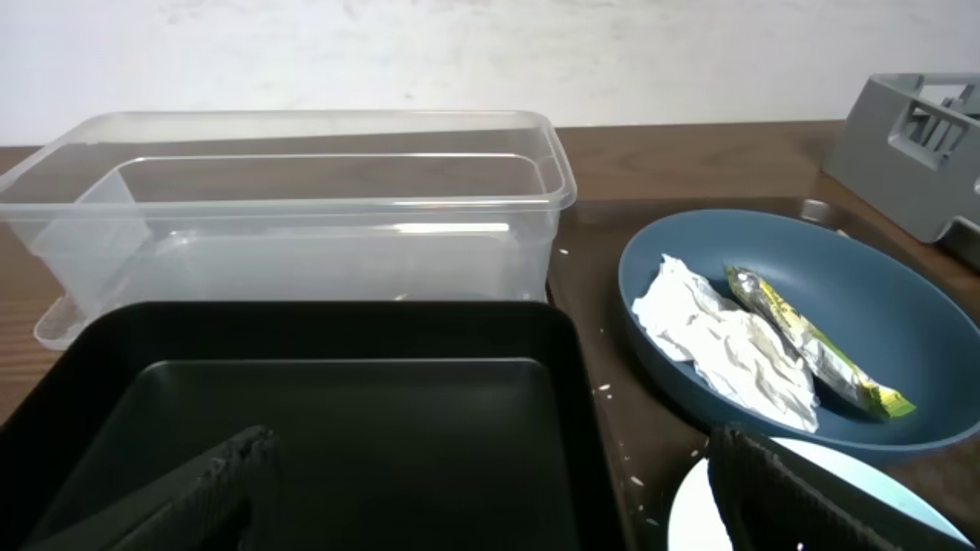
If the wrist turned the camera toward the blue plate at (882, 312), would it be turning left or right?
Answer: Right.
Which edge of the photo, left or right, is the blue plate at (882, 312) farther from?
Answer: Left.
